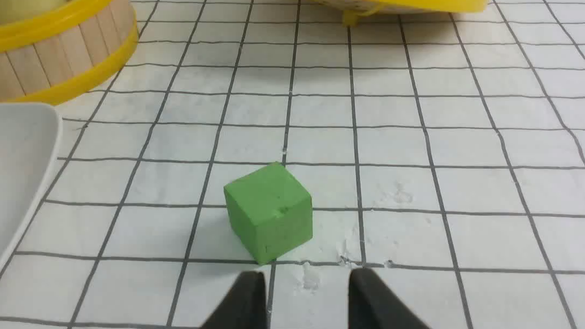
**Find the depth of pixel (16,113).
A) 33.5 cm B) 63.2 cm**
A) 33.5 cm

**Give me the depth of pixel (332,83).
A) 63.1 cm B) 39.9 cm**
B) 39.9 cm

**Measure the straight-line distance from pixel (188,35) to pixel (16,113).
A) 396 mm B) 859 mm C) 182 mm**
C) 182 mm

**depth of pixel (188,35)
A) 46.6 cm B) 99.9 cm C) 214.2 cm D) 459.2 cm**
A) 46.6 cm

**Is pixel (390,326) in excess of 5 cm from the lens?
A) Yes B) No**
A) Yes

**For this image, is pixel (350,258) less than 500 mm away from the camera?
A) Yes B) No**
A) Yes

